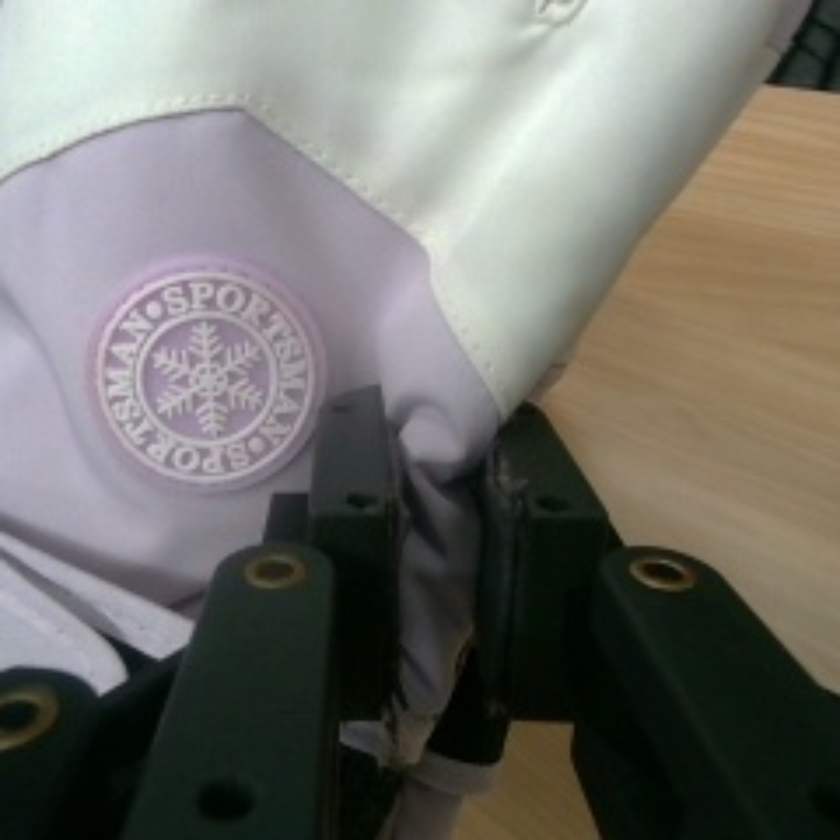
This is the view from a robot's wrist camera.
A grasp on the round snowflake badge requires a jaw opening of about 0.026 m.
